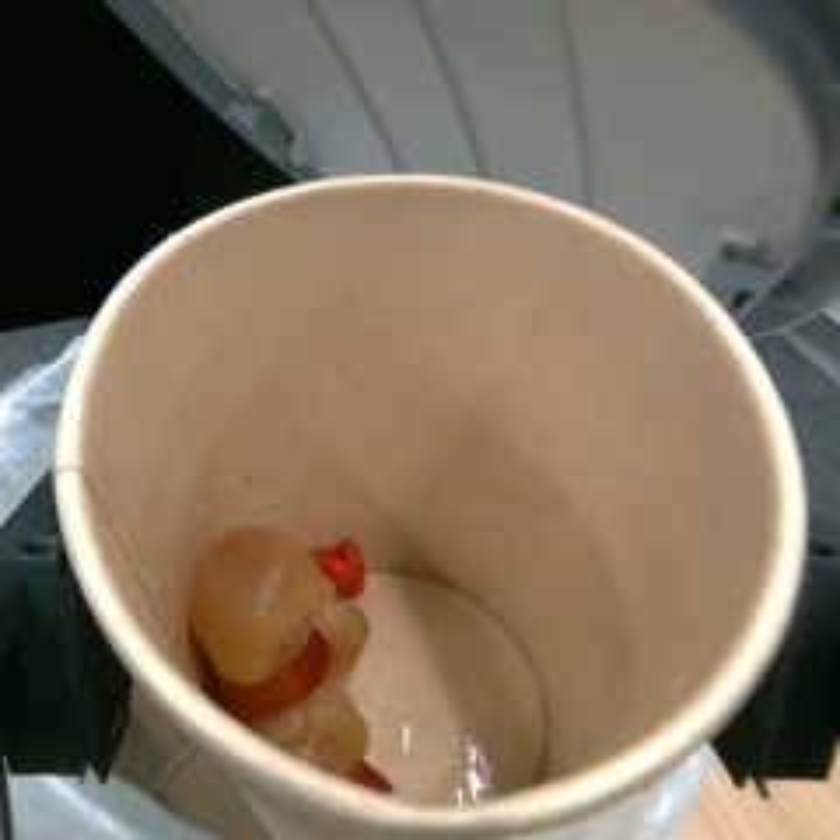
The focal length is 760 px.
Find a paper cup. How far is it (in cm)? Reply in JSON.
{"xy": [407, 365], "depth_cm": 12.8}
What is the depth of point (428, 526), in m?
0.16
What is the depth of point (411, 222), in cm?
10.1
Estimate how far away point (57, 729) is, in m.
0.08
